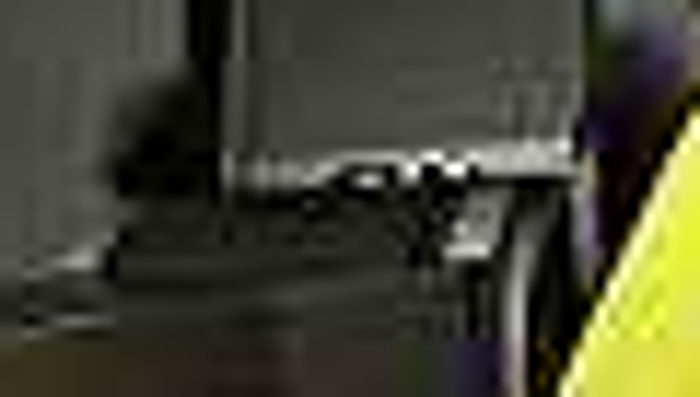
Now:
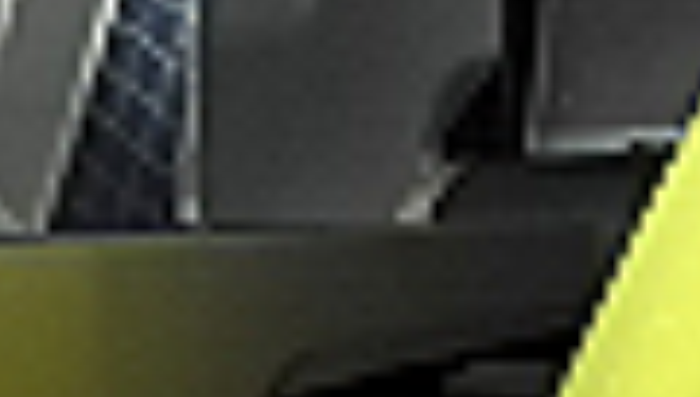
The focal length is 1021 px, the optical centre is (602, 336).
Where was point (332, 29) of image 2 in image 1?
out of view
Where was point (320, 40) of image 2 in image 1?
out of view
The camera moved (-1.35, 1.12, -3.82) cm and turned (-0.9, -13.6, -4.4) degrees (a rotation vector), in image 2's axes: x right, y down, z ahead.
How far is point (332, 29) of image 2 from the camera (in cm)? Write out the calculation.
Same point in image 1: out of view, so can't triangulate
Depth by eye: about 57.4 cm
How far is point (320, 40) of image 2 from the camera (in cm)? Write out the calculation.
Same point in image 1: out of view, so can't triangulate
Depth by eye: about 57.8 cm
